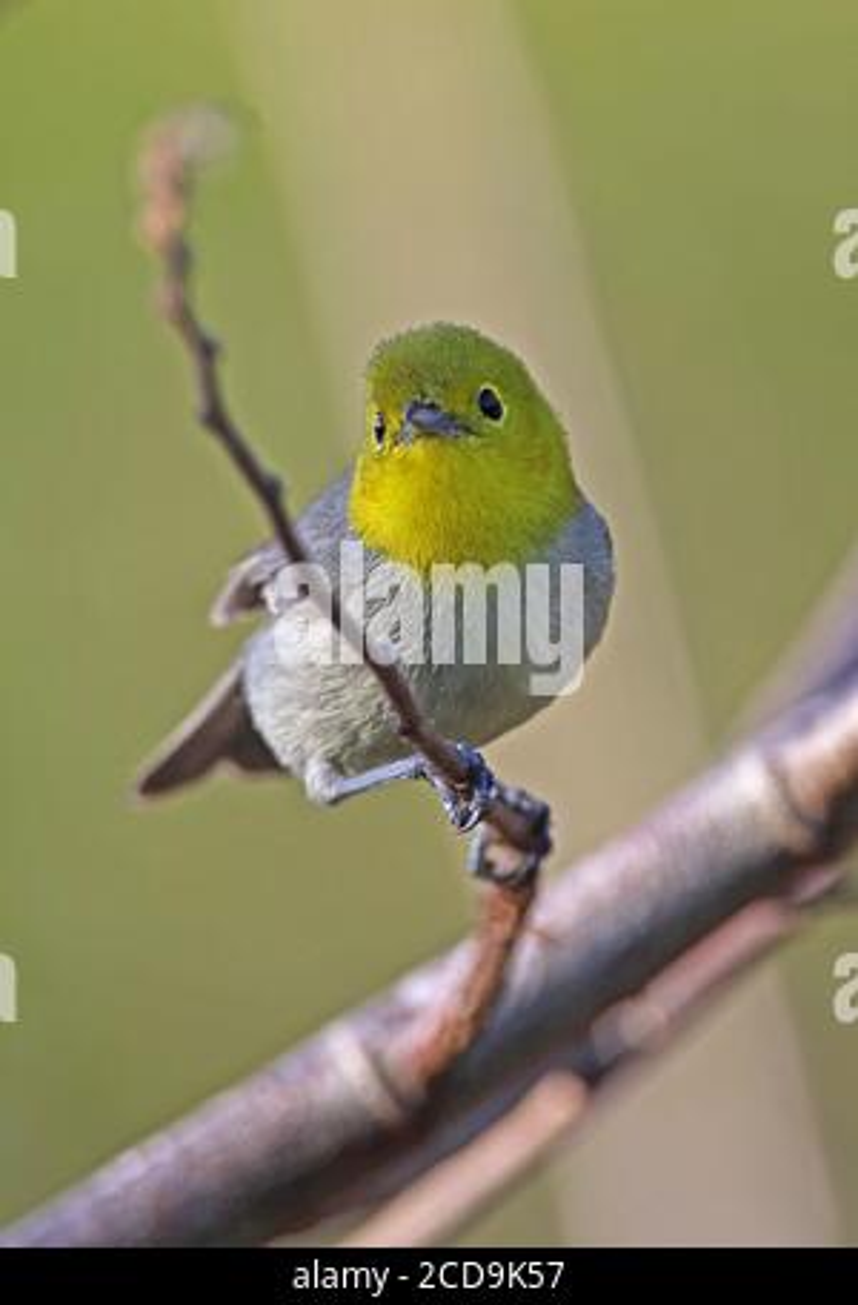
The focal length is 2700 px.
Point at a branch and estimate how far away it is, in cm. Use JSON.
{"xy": [441, 754], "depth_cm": 32.2}
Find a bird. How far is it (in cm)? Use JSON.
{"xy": [407, 545], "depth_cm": 35.4}
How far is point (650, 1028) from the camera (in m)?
0.43
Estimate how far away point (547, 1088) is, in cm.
43.0
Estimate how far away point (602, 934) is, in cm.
40.2
